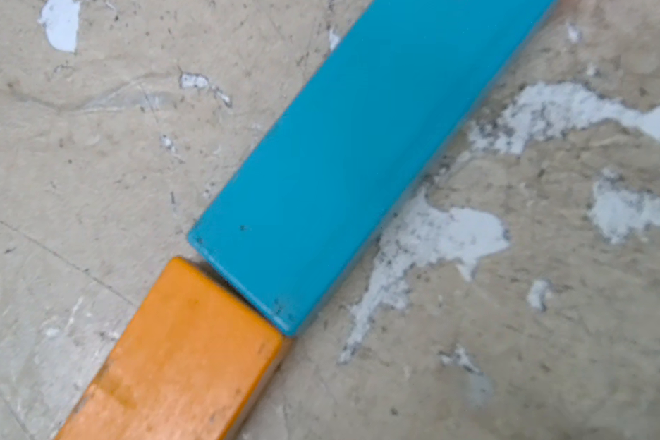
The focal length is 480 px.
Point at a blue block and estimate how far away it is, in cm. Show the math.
Position in the image: (393, 93)
Edges: (324, 62), (437, 152)
Size in the image = sqrt((437 - 324)^2 + (152 - 62)^2) = 144 px
Physical size: about 2.9 cm
Depth = focal length * physical size / size in the image = 480 * 2.9 / 144 = 9.7 cm
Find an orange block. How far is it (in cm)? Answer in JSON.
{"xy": [195, 355], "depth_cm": 9.4}
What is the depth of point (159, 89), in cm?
12.0
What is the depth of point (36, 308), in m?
0.12
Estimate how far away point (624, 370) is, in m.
0.10
